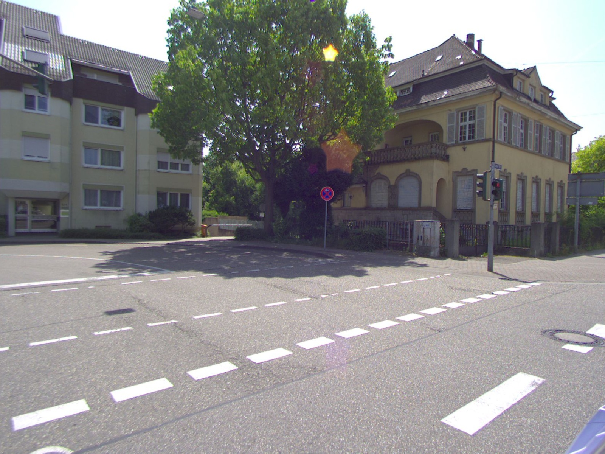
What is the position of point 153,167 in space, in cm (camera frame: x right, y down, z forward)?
(-1050, -403, 2662)

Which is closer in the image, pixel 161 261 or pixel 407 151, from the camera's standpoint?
pixel 161 261

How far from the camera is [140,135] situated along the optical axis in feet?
86.7

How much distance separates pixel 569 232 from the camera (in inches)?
780

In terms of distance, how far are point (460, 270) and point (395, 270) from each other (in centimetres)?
216

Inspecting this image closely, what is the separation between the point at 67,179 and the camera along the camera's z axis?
24.1 meters

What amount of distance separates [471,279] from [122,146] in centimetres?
2473

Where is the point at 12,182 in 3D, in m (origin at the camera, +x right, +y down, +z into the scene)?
(-16.79, -2.45, 22.09)

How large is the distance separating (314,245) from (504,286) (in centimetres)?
1136

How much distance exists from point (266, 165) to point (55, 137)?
12.9 metres

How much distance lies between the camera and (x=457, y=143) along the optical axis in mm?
22764

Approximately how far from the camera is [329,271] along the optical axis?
11.5 meters

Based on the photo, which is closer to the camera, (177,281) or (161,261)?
(177,281)

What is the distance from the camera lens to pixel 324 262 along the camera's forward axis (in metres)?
13.8

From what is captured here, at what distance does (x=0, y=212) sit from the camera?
25.5 m

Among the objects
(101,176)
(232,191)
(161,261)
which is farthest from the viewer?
(232,191)

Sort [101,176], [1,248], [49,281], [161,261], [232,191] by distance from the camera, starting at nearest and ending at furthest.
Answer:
1. [49,281]
2. [161,261]
3. [1,248]
4. [101,176]
5. [232,191]

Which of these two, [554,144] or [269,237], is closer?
[269,237]

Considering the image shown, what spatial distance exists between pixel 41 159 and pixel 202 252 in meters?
13.8

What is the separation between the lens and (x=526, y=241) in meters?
19.9

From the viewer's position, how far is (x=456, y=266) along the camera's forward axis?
42.0 ft

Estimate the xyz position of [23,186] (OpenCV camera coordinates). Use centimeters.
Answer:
(-1639, -228, 2240)

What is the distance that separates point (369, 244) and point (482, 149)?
1004cm
